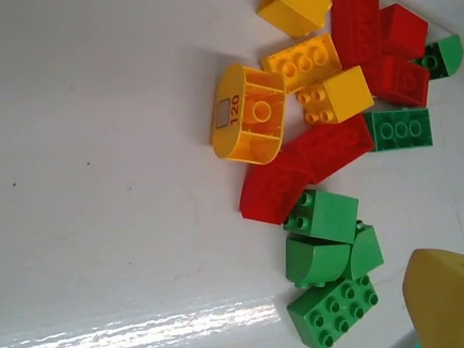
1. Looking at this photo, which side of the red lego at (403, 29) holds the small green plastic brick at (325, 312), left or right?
left
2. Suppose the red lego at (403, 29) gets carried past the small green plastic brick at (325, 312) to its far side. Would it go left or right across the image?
left
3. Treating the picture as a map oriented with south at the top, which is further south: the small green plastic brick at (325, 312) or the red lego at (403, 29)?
the red lego
